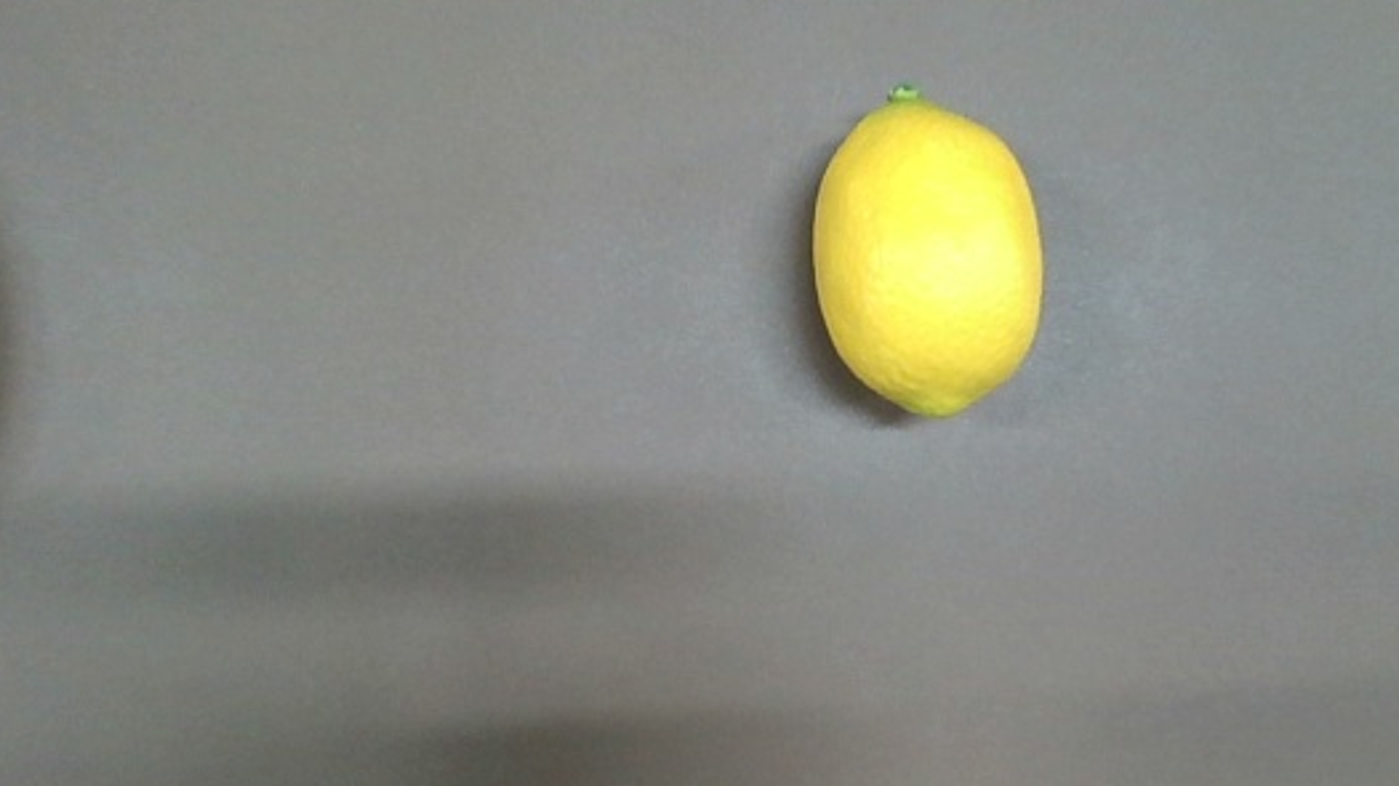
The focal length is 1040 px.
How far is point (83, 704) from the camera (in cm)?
29.0
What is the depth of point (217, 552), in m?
0.289
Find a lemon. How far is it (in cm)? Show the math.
Location: (928, 259)
Edge pixels: (927, 102), (927, 416)
Size in pixels = 416 - 102 = 314 px
Real size ≈ 7.8 cm
Distance = focal length * real size / size in pixels = 1040 * 7.8 / 314 = 25.8 cm
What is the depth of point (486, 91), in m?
0.280
